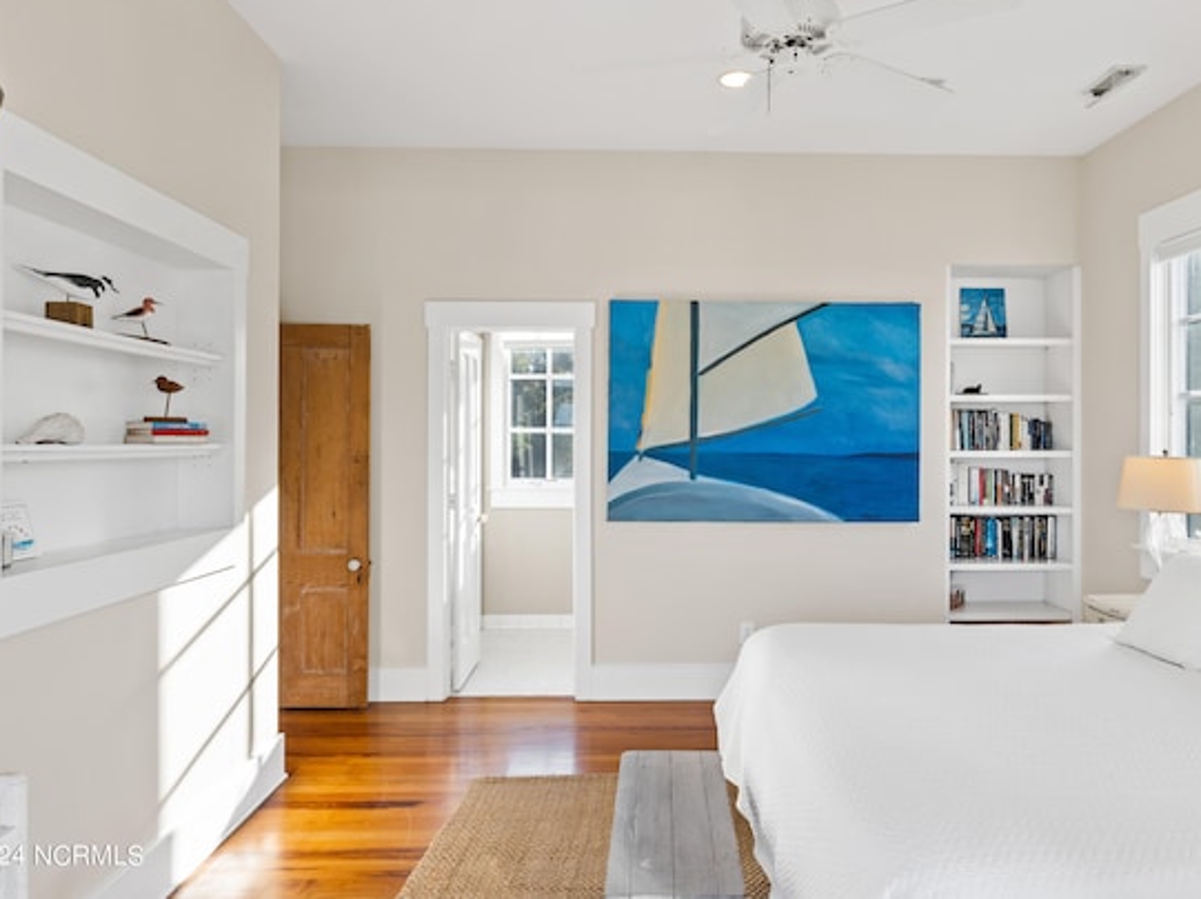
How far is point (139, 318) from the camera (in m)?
2.42
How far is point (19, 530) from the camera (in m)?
2.00
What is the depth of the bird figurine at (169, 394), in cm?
252.5
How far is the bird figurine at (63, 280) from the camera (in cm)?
212.7
